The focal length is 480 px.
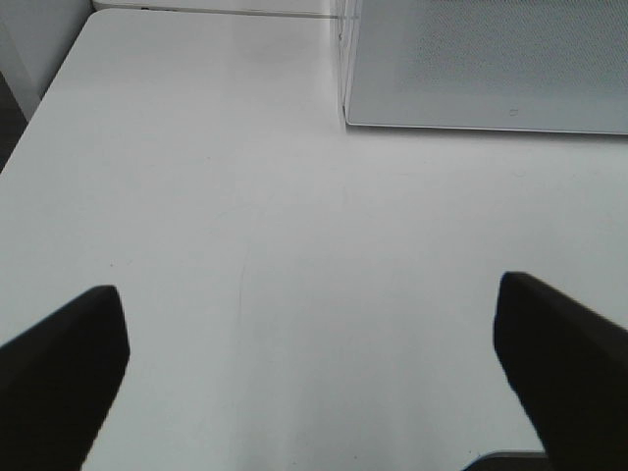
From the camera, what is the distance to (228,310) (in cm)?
40.0

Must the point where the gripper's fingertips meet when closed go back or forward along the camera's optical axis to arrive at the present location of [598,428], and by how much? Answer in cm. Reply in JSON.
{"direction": "back", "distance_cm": 3.5}

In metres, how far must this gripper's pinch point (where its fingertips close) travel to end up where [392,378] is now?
0.273

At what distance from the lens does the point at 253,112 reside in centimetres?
56.0

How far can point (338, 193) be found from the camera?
19.13 inches

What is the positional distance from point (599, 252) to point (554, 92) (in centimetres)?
16.6

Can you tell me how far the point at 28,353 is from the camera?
0.280ft

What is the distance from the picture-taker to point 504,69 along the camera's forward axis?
476 millimetres

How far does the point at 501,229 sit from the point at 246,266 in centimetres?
24.4

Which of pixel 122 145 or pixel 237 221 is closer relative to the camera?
pixel 237 221

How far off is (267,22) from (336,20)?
0.097 m

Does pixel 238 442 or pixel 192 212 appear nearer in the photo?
pixel 238 442

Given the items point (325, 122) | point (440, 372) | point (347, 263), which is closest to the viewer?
point (440, 372)

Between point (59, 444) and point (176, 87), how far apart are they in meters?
0.540

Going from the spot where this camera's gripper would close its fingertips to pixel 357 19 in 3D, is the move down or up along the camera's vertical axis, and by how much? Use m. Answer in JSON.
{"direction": "up", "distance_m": 0.209}

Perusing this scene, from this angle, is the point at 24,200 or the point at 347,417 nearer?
the point at 347,417

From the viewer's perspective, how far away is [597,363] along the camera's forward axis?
0.085m

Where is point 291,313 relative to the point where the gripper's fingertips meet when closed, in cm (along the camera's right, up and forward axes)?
(-1.7, -5.1, 27.9)

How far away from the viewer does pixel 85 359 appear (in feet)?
0.331

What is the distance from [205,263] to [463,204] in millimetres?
256

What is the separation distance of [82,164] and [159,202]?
0.099 metres

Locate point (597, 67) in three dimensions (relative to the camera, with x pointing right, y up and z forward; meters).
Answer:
(0.275, 0.142, 0.472)

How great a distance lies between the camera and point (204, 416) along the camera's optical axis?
1.139ft

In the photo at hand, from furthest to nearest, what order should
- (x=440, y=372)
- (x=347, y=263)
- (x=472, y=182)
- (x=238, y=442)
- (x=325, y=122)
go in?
(x=325, y=122) → (x=472, y=182) → (x=347, y=263) → (x=440, y=372) → (x=238, y=442)

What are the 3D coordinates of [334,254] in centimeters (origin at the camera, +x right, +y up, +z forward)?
(2.0, -3.7, 43.9)

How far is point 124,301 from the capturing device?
40.2cm

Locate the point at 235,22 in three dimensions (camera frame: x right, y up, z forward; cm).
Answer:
(-10.8, 26.8, 68.0)
